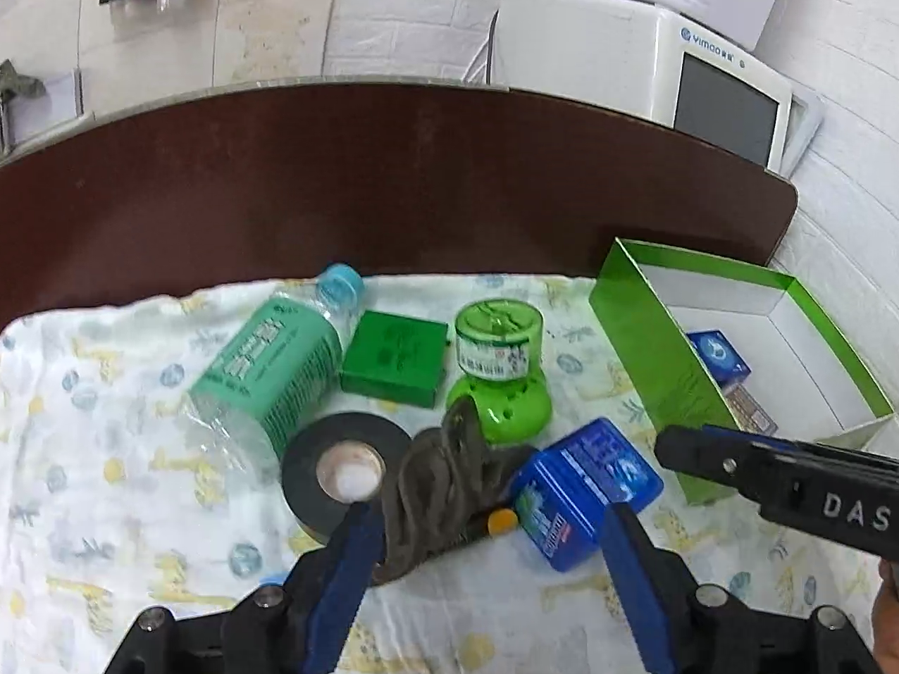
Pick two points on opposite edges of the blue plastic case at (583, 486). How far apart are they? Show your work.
Real size ≈ 6.9 cm
Endpoints: (528, 535), (631, 444)
Size in the image = √((631 − 528)² + (535 − 444)²) = 137 px
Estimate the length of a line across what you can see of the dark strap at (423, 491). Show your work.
Real size ≈ 3.7 cm
Endpoints: (397, 470), (465, 525)
Size in the image = √((465 − 397)² + (525 − 470)²) = 87 px
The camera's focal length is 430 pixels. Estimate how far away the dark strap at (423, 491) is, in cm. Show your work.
Depth = focal length × real size ÷ size in the image = 430 × 3.7 ÷ 87 = 18.3 cm
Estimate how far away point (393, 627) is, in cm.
17.9
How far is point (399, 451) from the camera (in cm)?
22.2
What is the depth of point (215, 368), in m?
0.18
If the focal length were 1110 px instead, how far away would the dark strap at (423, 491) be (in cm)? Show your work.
Depth = focal length × real size ÷ size in the image = 1110 × 3.7 ÷ 87 = 47.2 cm
